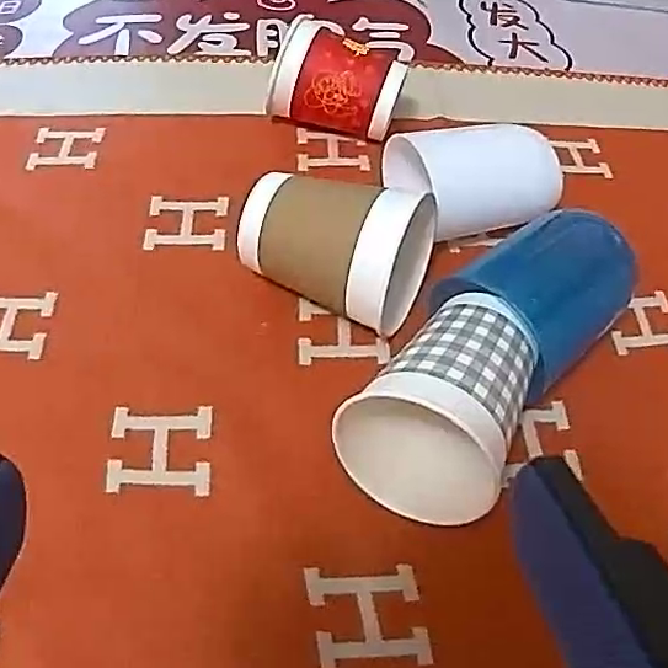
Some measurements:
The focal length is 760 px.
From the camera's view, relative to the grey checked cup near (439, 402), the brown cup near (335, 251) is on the left.
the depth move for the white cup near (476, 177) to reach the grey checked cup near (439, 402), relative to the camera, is closer
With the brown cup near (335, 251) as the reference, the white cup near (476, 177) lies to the right in the picture.
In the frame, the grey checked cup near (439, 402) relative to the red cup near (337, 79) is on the right.
